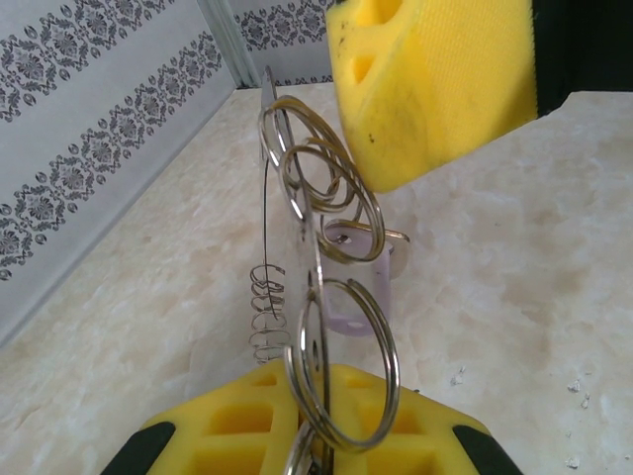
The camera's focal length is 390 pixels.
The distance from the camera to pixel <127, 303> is forty-four centimetres.
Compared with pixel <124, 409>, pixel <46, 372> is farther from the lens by six centimetres.
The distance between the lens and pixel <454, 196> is forty centimetres.
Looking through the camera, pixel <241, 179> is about fifty-four centimetres away.
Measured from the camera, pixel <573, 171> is thirty-seven centimetres away.
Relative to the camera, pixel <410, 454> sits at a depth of six centimetres.
